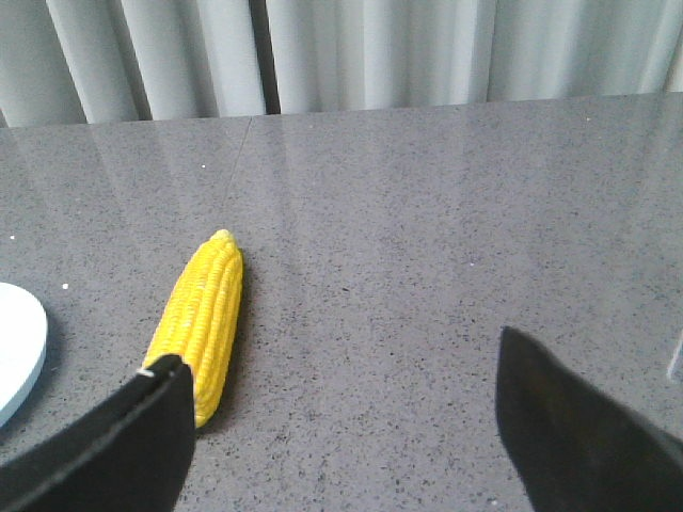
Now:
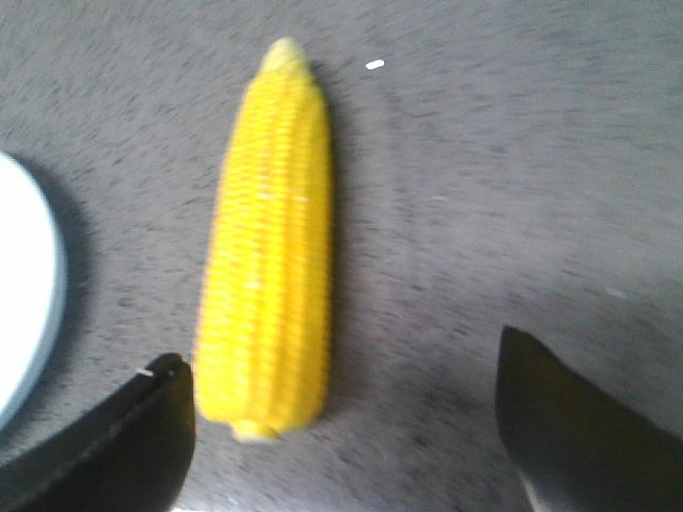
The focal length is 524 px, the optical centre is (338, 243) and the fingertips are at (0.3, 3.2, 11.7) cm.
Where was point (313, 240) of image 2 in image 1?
[227, 315]
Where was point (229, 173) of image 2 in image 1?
[179, 281]
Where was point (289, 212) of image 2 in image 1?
[215, 296]
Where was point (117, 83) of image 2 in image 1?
[105, 259]
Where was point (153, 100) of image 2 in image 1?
[129, 267]
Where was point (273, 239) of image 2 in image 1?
[202, 306]
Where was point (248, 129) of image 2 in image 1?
[195, 261]
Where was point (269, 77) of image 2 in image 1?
[213, 241]
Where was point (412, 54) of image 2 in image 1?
[300, 246]
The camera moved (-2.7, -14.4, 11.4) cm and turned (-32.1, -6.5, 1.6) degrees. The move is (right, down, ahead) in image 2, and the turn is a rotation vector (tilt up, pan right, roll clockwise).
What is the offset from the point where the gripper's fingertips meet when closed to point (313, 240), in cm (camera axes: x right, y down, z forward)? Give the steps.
Same point in image 1: (227, 315)
Lens distortion: small
Corrected for the turn = (227, 315) rotated by (32.1, 6.5, -1.6) degrees = (281, 10)
Shift in y = 10 - 240 = -230 px
Pixels from centre = 10 - 243 = -233 px
Depth = (focal length × move down - pixels from centre × move ahead) / shift = (524 × (-14.4) - (-233) × 11.4) / (-230) = (-7545.6 - (-2656.2)) / (-230) = -4889.4 / (-230) = 21.3 cm
Right of the camera = (x - centre x) × depth / focal length = (313 - 338) × 21.3 / 524 = -1.0 cm
Down from the camera = (y - centre y) × depth / focal length = (240 - 243) × 21.3 / 524 = -0.1 cm
Offset = (right, down, depth) - fingertips = (-1.0, -0.1, 21.3) - (0.3, 3.2, 11.7) = (-1.3, -3.3, 9.6) cm
Would the fingertips close on that exact spot? no
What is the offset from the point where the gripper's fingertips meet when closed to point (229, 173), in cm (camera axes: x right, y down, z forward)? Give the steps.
Same point in image 1: (179, 281)
Lens distortion: small
Corrected for the turn = (179, 281) rotated by (32.1, 6.5, -1.6) degrees = (225, -27)
Shift in y = -27 - 173 = -200 px
Pixels from centre = -27 - 243 = -270 px
Depth = (focal length × move down - pixels from centre × move ahead) / shift = (524 × (-14.4) - (-270) × 11.4) / (-200) = (-7545.6 - (-3078)) / (-200) = -4467.6 / (-200) = 22.3 cm
Right of the camera = (x - centre x) × depth / focal length = (229 - 338) × 22.3 / 524 = -4.6 cm
Down from the camera = (y - centre y) × depth / focal length = (173 - 243) × 22.3 / 524 = -3.0 cm
Offset = (right, down, depth) - fingertips = (-4.6, -3.0, 22.3) - (0.3, 3.2, 11.7) = (-4.9, -6.2, 10.6) cm
Would the fingertips close on that exact spot? no
